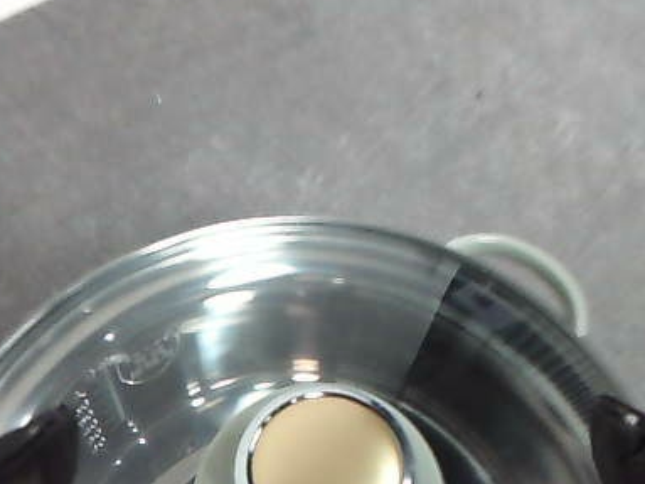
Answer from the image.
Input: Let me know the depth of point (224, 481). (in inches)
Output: around 8.3in
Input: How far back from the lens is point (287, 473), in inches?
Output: around 7.7in
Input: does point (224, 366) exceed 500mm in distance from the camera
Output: no
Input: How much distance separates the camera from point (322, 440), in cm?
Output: around 20.2cm
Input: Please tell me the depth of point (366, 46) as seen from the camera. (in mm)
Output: around 582mm
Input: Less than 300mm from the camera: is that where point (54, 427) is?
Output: yes
